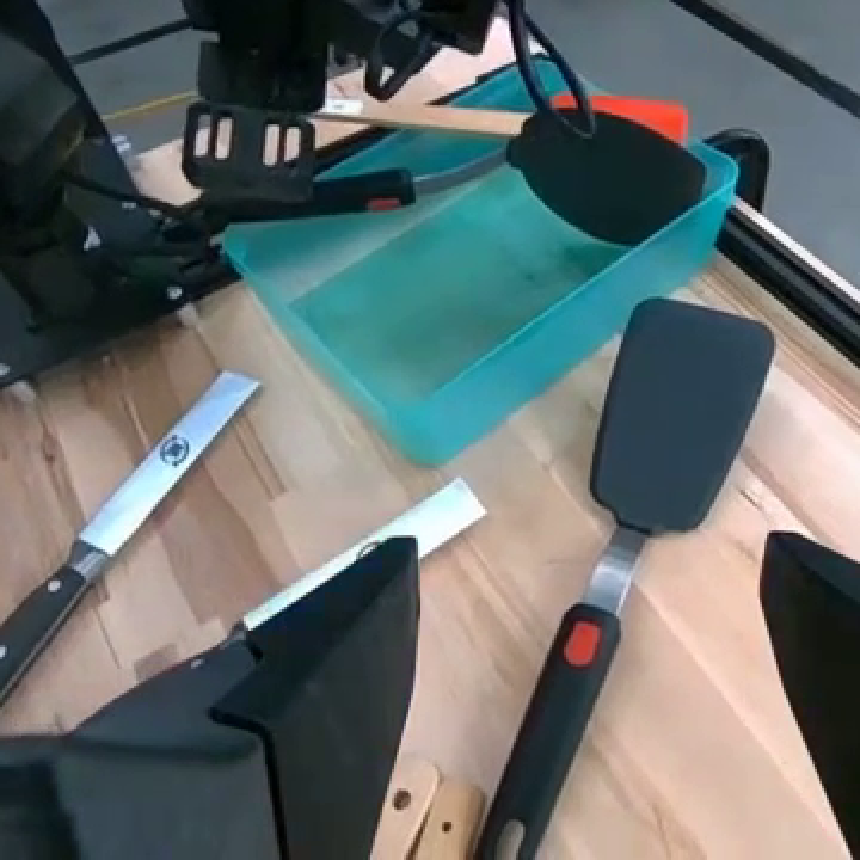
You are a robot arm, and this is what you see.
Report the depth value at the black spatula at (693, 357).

approx. 404 mm

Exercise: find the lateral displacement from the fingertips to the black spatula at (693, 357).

73 mm to the right

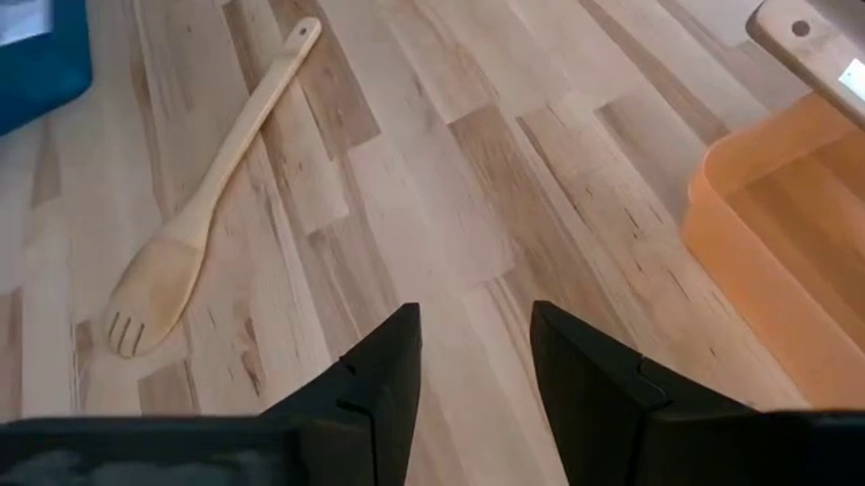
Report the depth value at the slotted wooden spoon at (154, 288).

approx. 308 mm

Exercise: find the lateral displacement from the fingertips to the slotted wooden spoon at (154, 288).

215 mm to the left

